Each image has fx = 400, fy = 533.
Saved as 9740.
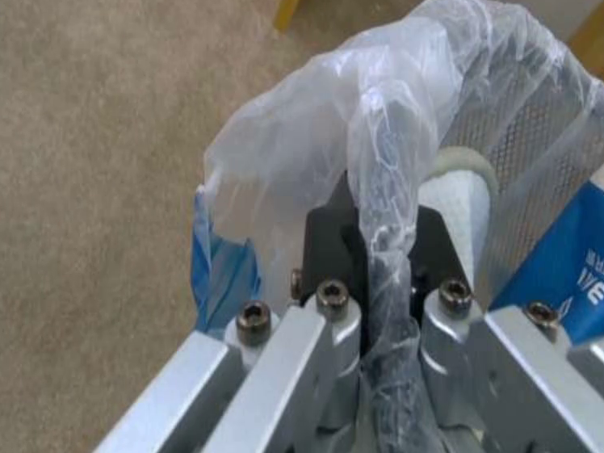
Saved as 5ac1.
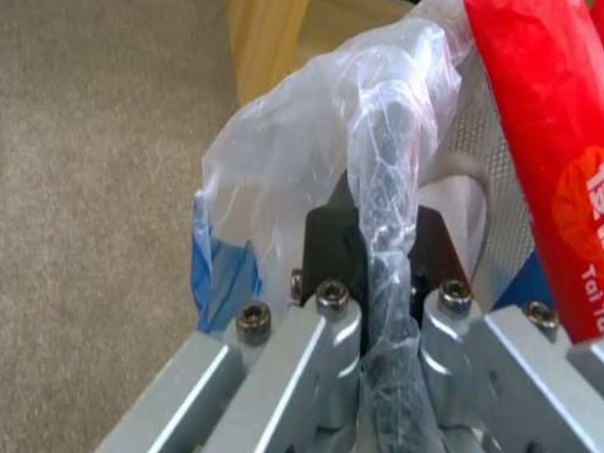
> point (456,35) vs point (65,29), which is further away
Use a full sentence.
In terms of distance to the camera, between point (456,35) and point (65,29) the larger belongs to point (65,29).
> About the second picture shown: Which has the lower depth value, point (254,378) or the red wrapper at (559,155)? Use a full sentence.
Comparing point (254,378) with the red wrapper at (559,155), the nearer to the camera is point (254,378).
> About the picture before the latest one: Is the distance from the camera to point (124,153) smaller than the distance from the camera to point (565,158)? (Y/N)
N.
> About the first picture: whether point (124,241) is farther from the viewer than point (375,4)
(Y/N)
N.
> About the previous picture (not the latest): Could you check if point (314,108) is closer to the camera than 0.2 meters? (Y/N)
Y.
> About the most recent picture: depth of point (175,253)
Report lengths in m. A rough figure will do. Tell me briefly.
The distance between the lens and point (175,253) is 0.50 meters.
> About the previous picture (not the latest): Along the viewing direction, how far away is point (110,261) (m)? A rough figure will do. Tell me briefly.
In camera coordinates, point (110,261) has a depth of 0.46 meters.
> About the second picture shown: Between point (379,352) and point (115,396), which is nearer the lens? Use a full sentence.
Measured from the camera, the closer of point (115,396) and point (379,352) is point (379,352).
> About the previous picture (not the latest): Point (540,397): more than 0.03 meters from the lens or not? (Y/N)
Y.
